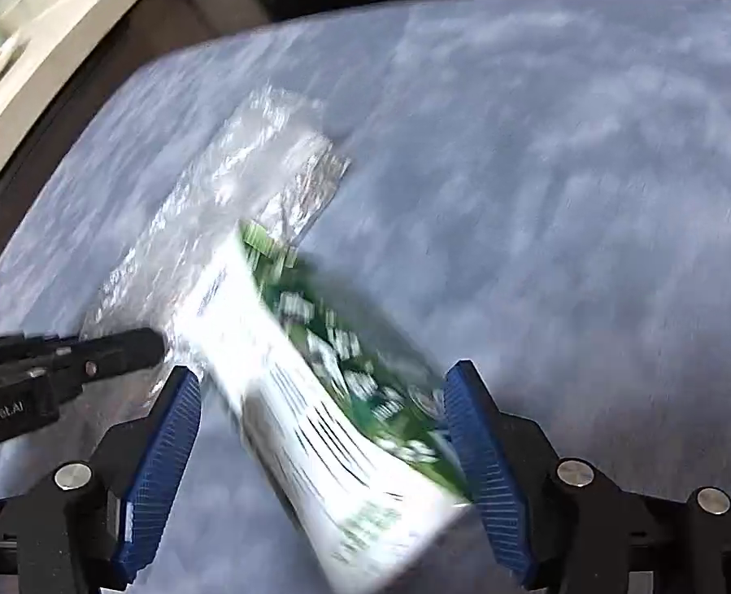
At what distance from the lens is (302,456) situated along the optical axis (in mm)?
119

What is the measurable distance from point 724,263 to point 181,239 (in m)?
0.216

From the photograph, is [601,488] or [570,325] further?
[570,325]

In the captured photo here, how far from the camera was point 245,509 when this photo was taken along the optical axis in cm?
17.4

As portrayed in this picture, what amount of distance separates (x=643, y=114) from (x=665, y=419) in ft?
0.422

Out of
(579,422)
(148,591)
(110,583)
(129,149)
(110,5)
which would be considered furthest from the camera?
(110,5)

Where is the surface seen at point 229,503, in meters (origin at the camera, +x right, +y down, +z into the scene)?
(-0.050, 0.080, 0.178)

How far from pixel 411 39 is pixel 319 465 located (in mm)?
252

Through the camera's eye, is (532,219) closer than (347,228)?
Yes

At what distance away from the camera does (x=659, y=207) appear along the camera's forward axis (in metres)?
0.164

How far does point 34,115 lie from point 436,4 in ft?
1.409

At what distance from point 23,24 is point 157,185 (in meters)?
0.771

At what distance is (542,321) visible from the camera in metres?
0.165

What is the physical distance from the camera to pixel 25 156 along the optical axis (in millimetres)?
436

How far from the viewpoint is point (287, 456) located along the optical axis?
0.122 m

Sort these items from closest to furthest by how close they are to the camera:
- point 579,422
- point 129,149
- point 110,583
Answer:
point 110,583, point 579,422, point 129,149

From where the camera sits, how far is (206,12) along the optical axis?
0.613m

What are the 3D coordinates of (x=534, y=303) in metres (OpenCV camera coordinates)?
(0.059, 0.003, 0.169)

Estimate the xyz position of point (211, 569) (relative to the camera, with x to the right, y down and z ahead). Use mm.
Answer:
(-56, 106, 166)

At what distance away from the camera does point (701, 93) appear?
175 mm

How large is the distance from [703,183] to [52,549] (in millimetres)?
217

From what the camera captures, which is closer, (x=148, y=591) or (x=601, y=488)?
(x=601, y=488)

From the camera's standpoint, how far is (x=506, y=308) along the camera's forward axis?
17.3 centimetres
